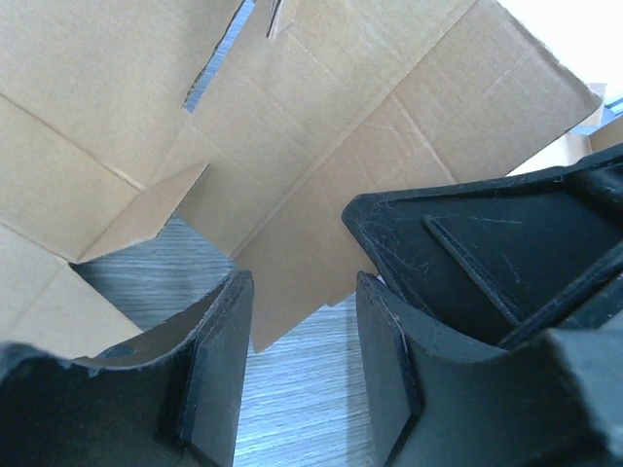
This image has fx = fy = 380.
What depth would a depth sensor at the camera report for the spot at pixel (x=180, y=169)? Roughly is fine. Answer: Approximately 8 inches.
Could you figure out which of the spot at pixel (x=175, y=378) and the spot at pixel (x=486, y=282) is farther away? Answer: The spot at pixel (x=486, y=282).
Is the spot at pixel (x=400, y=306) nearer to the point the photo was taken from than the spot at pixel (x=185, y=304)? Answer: Yes.
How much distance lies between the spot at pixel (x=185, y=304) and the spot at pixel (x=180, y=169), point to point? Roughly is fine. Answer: Approximately 3 inches.
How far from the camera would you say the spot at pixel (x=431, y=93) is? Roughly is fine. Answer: Approximately 5 inches.
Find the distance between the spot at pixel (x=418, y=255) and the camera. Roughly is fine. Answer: Approximately 5 inches.
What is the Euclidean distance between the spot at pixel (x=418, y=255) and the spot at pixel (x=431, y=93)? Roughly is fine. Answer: Approximately 2 inches.
